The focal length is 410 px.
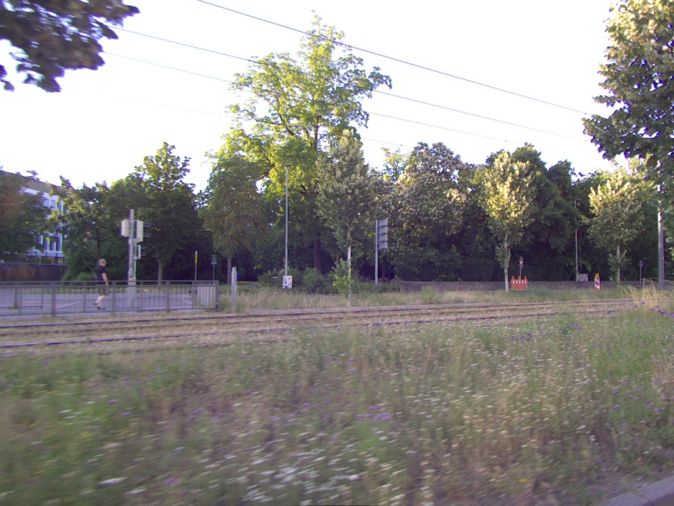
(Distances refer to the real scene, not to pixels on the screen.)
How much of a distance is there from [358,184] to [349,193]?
0.54 meters

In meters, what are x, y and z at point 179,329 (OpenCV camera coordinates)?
(-3.50, 1.64, 9.24)

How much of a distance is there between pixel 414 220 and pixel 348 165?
59.8 ft

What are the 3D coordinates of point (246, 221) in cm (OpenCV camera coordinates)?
(-628, -211, 2881)

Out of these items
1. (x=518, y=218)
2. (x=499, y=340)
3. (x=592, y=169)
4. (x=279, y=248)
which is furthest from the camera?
(x=279, y=248)

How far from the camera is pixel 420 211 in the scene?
111ft

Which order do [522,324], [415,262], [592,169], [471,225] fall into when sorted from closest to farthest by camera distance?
[522,324] → [415,262] → [471,225] → [592,169]

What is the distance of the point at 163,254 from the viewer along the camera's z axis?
115 feet

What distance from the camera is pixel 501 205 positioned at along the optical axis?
73.2 feet

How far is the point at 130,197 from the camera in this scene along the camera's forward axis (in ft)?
108

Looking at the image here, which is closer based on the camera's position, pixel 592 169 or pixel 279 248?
pixel 592 169

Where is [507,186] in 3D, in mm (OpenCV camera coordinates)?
(9234, -3446, 22347)

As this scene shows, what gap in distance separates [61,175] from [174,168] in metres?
9.26

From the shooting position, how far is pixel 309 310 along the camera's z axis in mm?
13280

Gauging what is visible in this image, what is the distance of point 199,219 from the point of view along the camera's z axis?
35472mm

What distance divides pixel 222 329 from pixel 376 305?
7073 mm

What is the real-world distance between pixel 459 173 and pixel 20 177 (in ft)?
150

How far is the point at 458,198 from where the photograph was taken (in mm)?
32380

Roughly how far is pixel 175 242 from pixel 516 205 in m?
27.9

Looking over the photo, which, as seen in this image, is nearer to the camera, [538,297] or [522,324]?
[522,324]

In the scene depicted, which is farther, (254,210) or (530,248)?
(530,248)

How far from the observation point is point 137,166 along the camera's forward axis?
3429 cm

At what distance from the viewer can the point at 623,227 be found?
26.0 meters
